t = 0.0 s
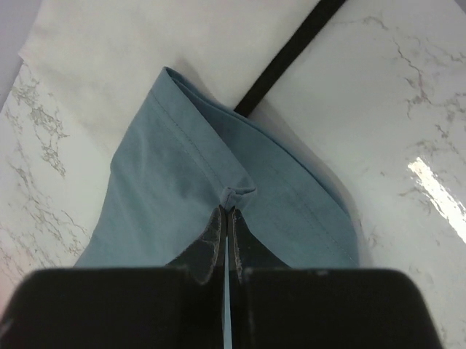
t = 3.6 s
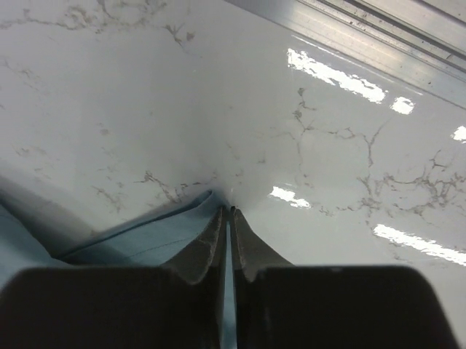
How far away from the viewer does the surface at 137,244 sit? About 16.5 cm from the camera.
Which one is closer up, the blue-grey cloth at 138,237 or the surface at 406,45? Going with the surface at 406,45.
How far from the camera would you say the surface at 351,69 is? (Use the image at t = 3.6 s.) It's about 11.6 cm away.
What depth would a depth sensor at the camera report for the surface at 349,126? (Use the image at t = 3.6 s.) Roughly 12.7 cm from the viewpoint.
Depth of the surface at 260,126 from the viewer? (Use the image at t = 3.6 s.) About 13.0 cm from the camera.
